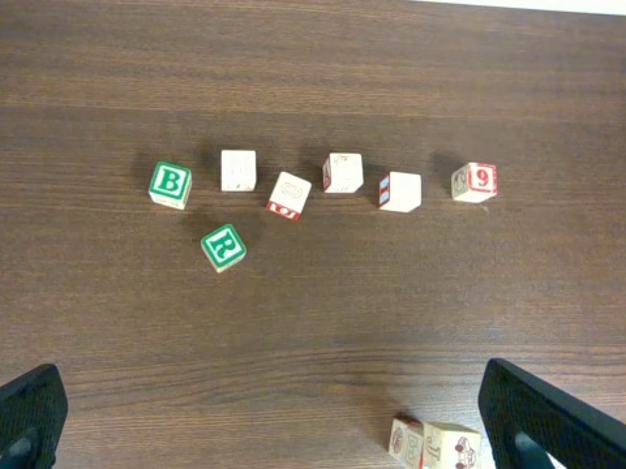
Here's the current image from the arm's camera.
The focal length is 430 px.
In the comparison between the surface at [61, 304] and the surface at [494, 179], the closer to the camera is the surface at [61, 304].
The front-to-back separation from the surface at [9, 317] back to the surface at [445, 197] is 11.7 cm.
Straight-line distance, the surface at [401, 50] to the surface at [445, 197]: 17.5 cm.
The z-distance from the camera to the surface at [505, 146] is 48.5 cm.
Seen from the camera, the surface at [401, 50] lies at a depth of 48.3 cm.
The estimated depth of the surface at [304, 444] from the camera is 36.8 cm.
